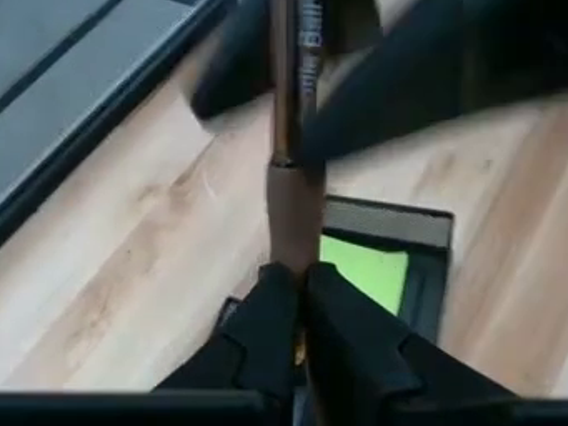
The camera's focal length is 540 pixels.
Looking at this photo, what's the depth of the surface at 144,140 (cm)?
about 48.5 cm
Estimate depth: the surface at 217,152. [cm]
about 46.3 cm
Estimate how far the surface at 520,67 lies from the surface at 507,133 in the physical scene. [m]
about 0.342 m
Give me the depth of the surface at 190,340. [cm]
about 37.0 cm
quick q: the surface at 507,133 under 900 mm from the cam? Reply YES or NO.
YES
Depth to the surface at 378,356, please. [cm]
about 6.9 cm
